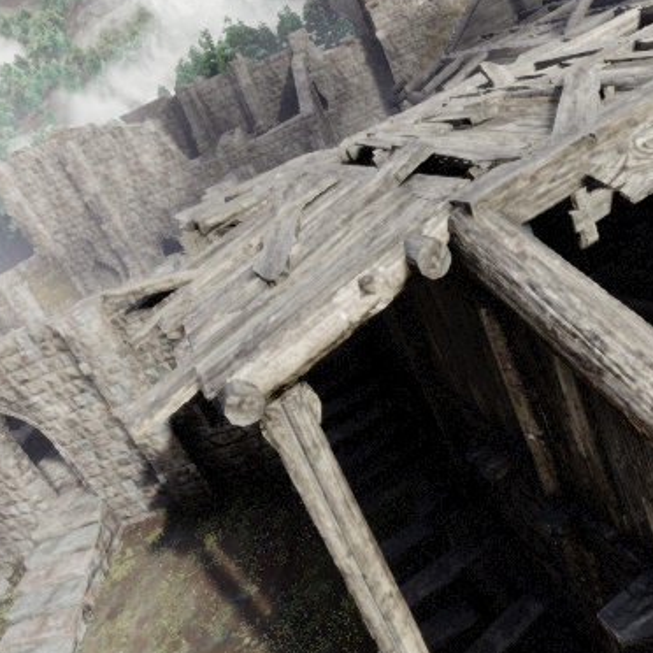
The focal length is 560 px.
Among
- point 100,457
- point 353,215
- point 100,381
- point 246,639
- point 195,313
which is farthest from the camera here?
point 100,457

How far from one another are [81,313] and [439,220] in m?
13.7

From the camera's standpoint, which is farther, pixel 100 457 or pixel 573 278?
pixel 100 457

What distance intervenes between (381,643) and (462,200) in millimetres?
4236

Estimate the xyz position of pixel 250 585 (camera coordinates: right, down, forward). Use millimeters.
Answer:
(-1982, 6868, 16126)

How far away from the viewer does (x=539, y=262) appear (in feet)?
13.2

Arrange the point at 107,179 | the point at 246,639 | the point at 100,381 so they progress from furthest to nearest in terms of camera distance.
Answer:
the point at 107,179, the point at 100,381, the point at 246,639

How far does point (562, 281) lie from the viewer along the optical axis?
3.87 m

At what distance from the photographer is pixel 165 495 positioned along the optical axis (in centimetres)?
1934

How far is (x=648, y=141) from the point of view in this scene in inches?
178

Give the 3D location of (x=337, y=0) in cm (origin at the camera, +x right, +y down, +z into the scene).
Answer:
(108, -2936, 4779)

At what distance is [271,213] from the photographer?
766cm

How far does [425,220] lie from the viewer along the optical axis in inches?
182

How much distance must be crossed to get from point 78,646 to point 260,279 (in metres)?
15.8

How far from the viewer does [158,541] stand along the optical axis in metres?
18.6

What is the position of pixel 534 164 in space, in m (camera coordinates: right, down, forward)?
(1.72, -1.35, 4.40)

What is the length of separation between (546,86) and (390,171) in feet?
8.79

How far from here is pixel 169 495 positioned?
1933cm

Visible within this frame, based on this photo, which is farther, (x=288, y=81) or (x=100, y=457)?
(x=288, y=81)

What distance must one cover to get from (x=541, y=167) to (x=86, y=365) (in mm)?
15108

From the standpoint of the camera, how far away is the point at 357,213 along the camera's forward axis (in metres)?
5.47

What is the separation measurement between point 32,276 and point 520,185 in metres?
36.2

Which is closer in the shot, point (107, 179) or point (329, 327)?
point (329, 327)
